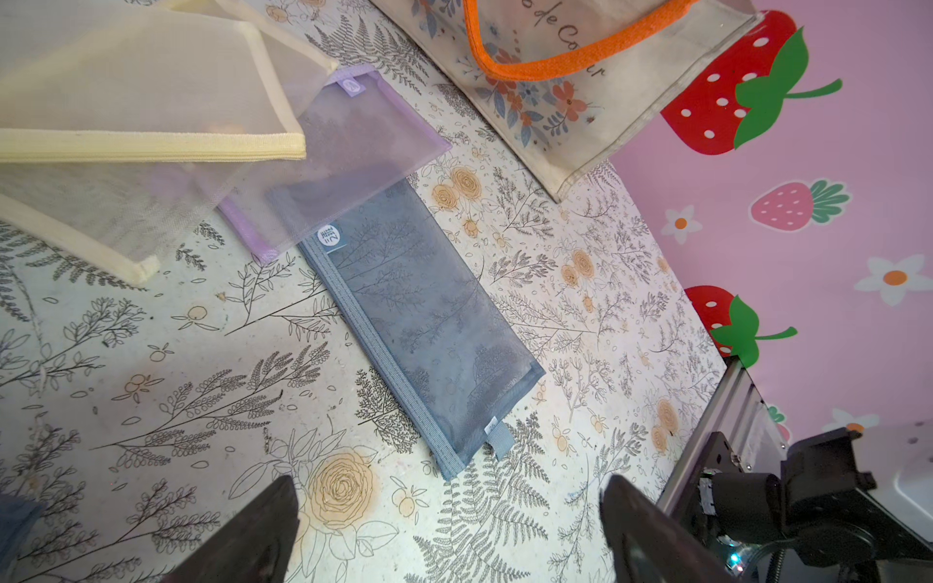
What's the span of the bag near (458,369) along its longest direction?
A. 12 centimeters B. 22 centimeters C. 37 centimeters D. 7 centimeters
B
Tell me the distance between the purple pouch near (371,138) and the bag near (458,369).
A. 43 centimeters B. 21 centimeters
B
